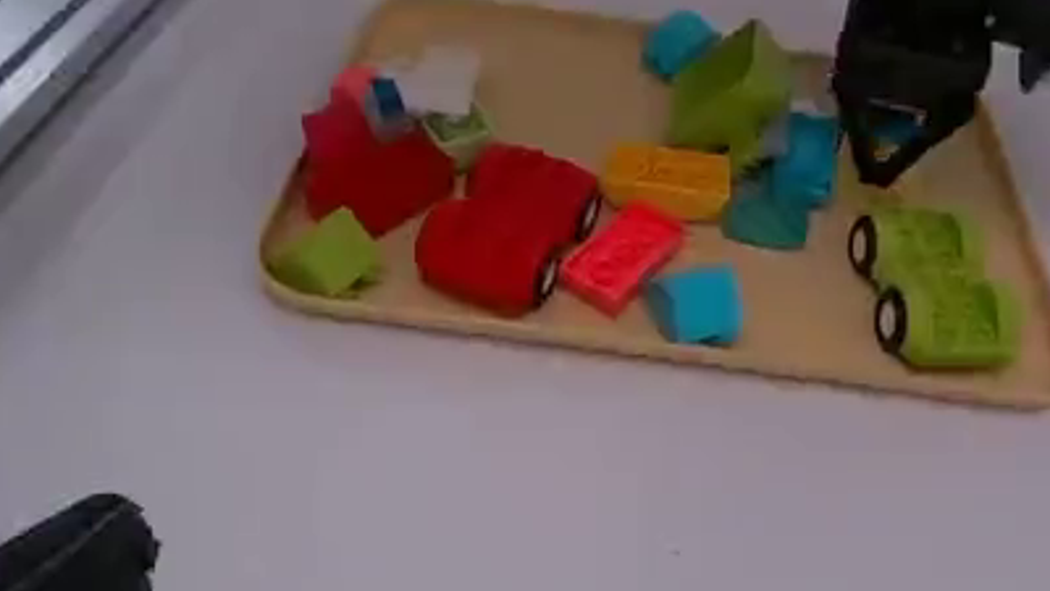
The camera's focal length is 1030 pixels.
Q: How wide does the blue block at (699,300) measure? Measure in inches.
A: 1.5
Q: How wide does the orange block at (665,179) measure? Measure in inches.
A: 1.4
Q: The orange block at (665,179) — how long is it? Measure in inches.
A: 2.4
